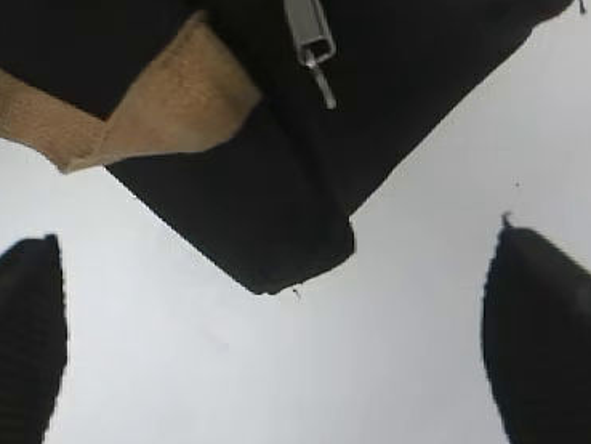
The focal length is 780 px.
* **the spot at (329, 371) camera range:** 14.5 inches
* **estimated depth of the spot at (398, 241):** 14.1 inches
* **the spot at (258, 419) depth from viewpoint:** 14.7 inches
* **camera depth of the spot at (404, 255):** 14.1 inches
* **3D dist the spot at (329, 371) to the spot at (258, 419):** 1.6 inches
